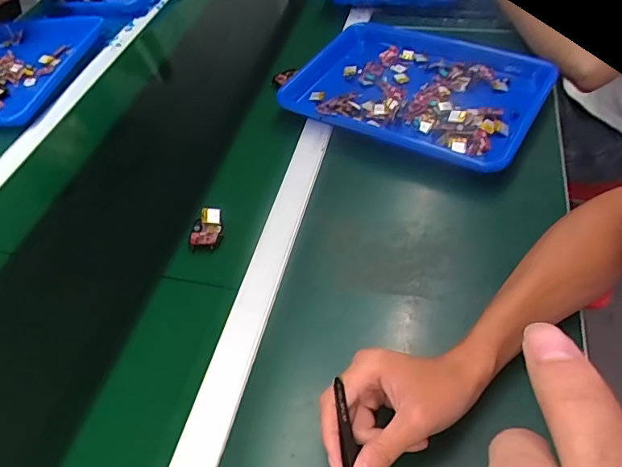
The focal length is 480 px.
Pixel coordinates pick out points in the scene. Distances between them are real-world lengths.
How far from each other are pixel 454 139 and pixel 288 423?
39.0cm

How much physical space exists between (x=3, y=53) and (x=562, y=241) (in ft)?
3.393

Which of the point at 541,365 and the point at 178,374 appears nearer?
the point at 541,365

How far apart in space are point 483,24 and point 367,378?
69.4 cm

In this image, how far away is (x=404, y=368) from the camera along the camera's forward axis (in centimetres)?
36.7

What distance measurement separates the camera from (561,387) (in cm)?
12.1

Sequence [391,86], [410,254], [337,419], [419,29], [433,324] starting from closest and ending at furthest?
[337,419]
[433,324]
[410,254]
[391,86]
[419,29]

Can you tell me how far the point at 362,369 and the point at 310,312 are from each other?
12.1 cm

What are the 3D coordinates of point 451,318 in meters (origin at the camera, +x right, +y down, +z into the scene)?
(0.139, 0.084, 0.477)

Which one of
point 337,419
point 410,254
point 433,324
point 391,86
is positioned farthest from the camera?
point 391,86

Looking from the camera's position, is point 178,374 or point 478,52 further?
point 478,52

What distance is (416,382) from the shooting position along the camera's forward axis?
36.1 centimetres

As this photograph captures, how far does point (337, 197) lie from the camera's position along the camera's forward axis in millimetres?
568

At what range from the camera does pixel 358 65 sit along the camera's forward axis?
74.3 centimetres

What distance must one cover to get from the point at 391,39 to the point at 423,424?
24.20 inches

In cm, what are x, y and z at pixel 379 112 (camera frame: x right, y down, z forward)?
(9.4, -16.8, 66.6)

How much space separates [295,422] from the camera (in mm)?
426

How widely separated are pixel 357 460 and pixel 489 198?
0.342m

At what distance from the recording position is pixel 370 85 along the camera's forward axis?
28.13 inches

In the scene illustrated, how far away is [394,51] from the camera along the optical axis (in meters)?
0.757

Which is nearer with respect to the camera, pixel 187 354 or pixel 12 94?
pixel 187 354

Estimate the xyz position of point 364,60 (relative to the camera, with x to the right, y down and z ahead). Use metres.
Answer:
(0.084, -0.272, 0.758)

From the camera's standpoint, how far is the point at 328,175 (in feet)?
1.968
